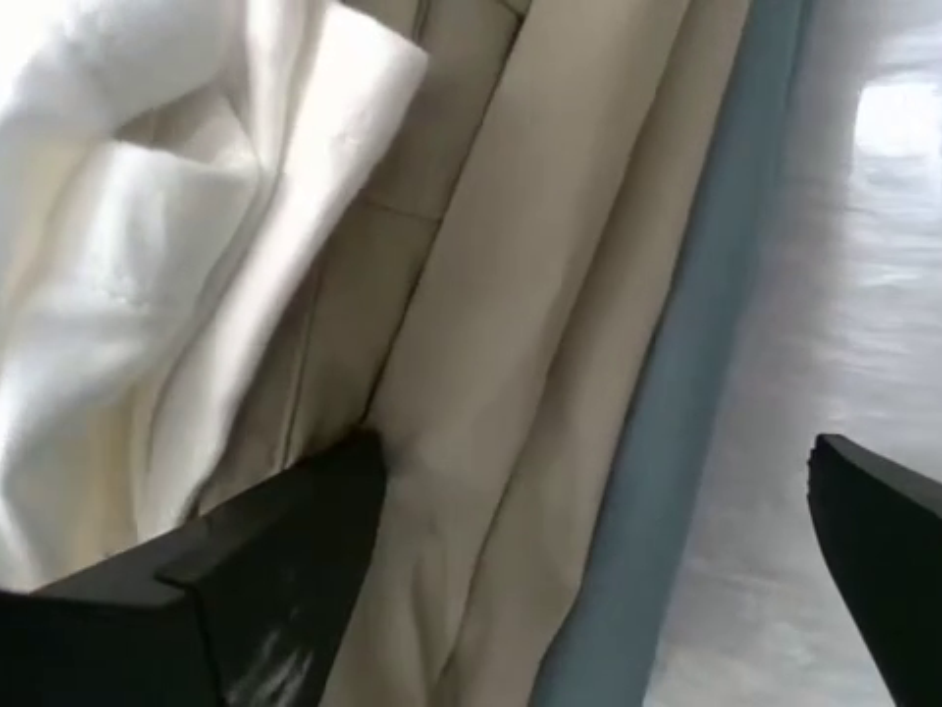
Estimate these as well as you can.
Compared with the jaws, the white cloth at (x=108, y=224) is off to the left.
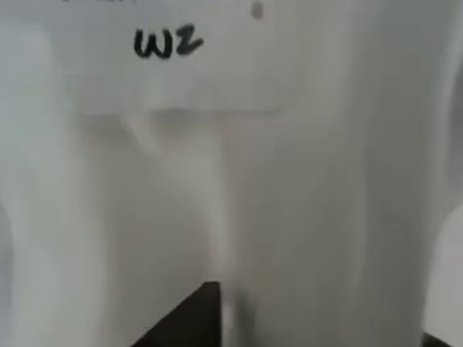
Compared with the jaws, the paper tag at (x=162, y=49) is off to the left.
